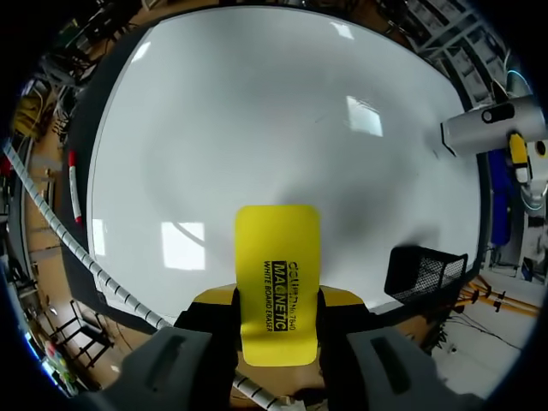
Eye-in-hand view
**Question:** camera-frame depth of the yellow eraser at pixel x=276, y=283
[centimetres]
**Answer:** around 9.0 cm

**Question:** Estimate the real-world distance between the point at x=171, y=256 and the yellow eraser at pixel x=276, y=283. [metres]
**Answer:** around 0.155 m

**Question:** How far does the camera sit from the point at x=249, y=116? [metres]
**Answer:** around 0.191 m

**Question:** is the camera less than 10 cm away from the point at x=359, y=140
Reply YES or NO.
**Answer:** NO

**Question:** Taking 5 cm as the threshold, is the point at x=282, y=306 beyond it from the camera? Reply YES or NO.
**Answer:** YES

